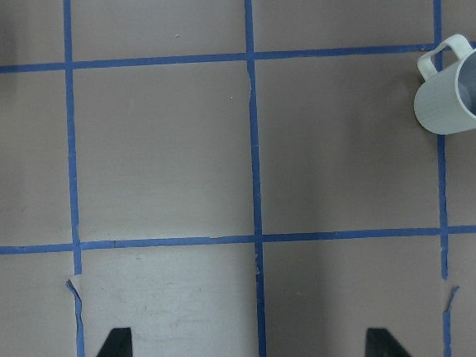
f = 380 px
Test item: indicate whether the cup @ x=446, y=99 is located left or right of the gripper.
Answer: right
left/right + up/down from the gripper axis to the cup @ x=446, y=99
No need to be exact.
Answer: 24 cm right, then 14 cm up
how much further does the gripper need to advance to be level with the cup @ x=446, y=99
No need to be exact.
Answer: roughly 28 cm
